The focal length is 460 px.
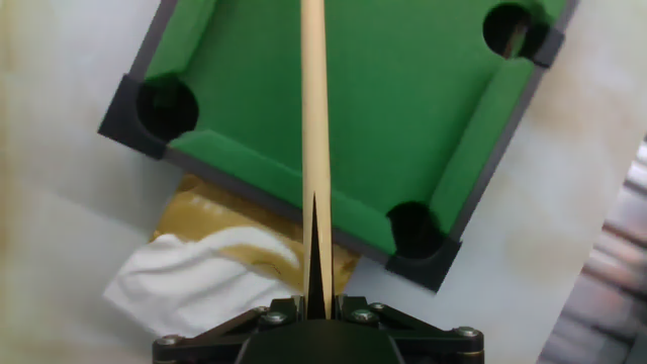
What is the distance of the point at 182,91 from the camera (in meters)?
0.28

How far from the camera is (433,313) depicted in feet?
1.23

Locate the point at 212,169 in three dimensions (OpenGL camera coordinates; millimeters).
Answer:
(-67, 5, -267)

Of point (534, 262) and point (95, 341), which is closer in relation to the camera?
point (95, 341)

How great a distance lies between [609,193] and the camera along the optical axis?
1.234 ft

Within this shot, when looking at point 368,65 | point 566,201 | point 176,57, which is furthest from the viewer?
point 566,201

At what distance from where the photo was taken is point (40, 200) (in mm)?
331

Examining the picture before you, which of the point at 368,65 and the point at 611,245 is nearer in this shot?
the point at 368,65

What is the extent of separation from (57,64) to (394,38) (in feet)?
0.77

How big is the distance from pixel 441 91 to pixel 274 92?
0.11 meters

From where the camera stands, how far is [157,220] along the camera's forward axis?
13.41 inches

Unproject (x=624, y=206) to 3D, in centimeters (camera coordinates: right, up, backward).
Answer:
(24.6, -2.4, -38.0)

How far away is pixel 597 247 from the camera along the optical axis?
15.05 inches

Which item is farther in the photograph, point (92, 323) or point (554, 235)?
point (554, 235)

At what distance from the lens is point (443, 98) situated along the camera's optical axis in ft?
0.97

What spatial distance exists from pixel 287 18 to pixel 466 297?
258 millimetres

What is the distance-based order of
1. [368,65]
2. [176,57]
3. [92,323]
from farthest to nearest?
1. [92,323]
2. [368,65]
3. [176,57]

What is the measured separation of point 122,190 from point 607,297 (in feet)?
1.32

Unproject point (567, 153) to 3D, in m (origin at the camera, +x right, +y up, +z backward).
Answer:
(0.193, 0.020, -0.367)

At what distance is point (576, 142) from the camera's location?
0.37m

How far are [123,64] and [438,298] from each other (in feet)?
0.98

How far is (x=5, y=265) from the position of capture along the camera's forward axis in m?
0.33

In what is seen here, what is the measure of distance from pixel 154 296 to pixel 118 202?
3.38 inches
